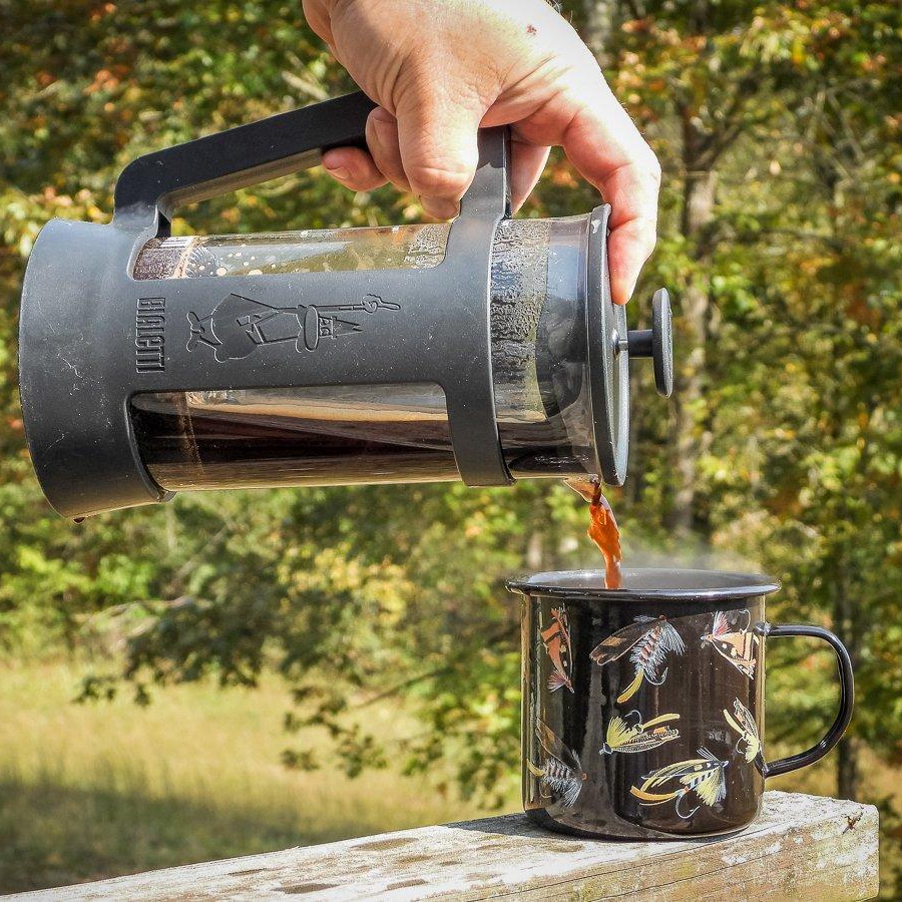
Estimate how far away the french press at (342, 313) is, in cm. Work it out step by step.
Edge pixels: (18, 346), (671, 301)
True span ≈ 20.2 cm
Span in pixels = √((671 - 18)² + (346 - 301)²) = 655 px
Focal length ≈ 1760 px
Depth = focal length × true span / span in pixels = 1760 × 20.2 / 655 = 54.3 cm
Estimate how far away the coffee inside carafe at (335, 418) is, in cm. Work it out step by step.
Edge pixels: (132, 400), (589, 380)
True span ≈ 14.2 cm
Span in pixels = √((589 - 132)² + (400 - 380)²) = 457 px
Depth = focal length × true span / span in pixels = 1760 × 14.2 / 457 = 54.7 cm
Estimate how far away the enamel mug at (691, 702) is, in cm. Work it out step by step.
Edge pixels: (522, 702), (854, 702)
True span ≈ 11.2 cm
Span in pixels = 854 - 522 = 332 px
Depth = focal length × true span / span in pixels = 1760 × 11.2 / 332 = 59.4 cm
